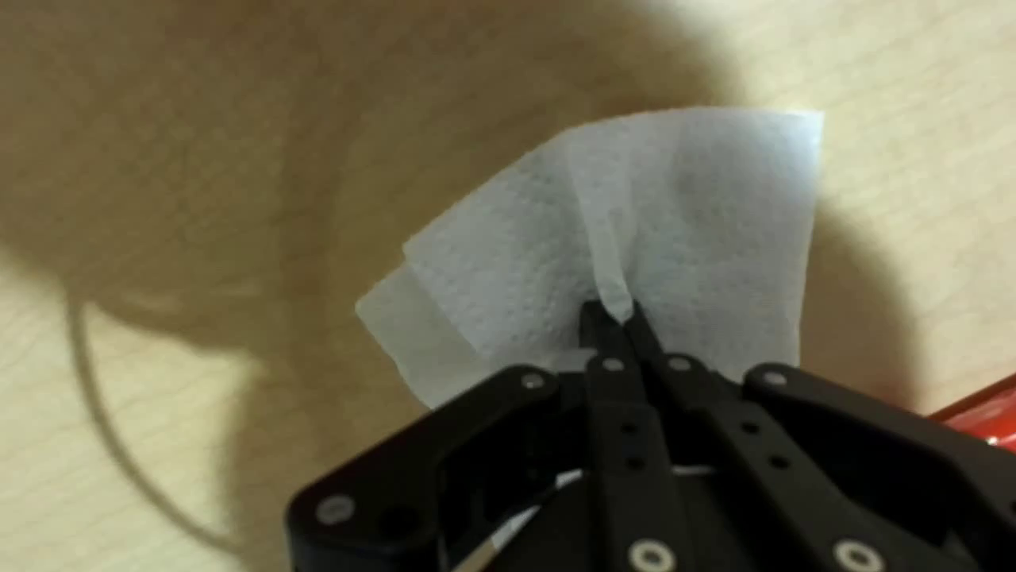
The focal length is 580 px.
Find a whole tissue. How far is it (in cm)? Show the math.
Location: (723, 214)
Endpoints: (389, 273), (811, 235)
Apparent span = √((811 − 389)² + (273 − 235)²) = 424 px
Physical span ≈ 11.8 cm
Distance = focal length × physical span / apparent span = 580 × 11.8 / 424 = 16.1 cm
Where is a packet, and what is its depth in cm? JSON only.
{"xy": [984, 415], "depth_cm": 17.3}
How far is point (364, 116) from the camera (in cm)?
15.5
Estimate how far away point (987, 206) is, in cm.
15.9
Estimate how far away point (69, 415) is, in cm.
18.4
